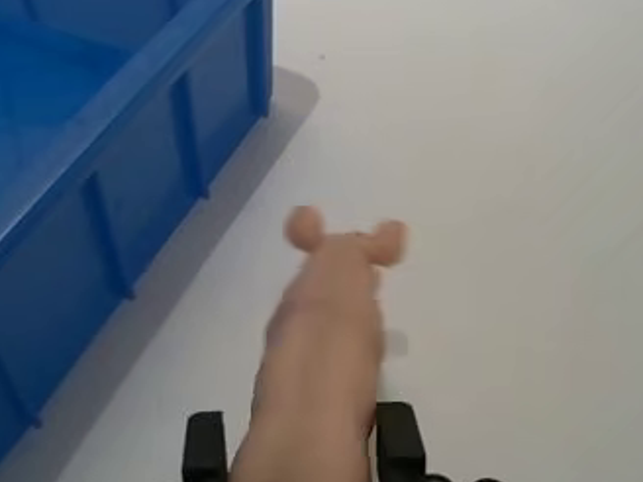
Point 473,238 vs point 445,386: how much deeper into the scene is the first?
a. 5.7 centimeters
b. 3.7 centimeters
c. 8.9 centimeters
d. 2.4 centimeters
b. 3.7 centimeters
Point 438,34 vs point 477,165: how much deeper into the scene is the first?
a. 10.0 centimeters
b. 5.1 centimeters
b. 5.1 centimeters
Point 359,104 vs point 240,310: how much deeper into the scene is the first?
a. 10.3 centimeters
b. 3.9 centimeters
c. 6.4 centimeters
c. 6.4 centimeters
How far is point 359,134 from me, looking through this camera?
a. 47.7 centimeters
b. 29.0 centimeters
b. 29.0 centimeters
